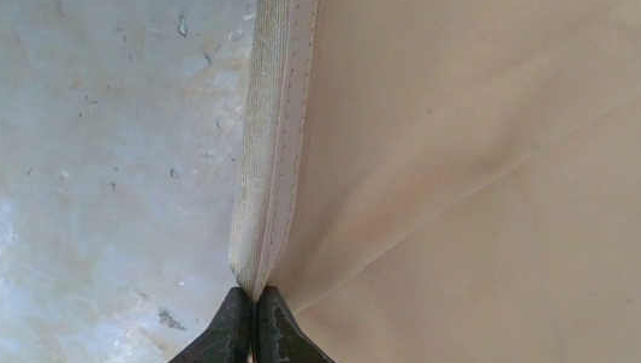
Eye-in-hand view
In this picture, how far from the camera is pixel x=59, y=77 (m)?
0.161 m
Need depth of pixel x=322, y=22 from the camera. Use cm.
14.7 cm
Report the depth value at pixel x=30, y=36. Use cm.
15.7 cm
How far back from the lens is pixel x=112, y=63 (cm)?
15.9 cm
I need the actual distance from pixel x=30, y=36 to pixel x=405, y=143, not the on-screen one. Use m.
0.120 m
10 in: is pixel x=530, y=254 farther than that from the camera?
no
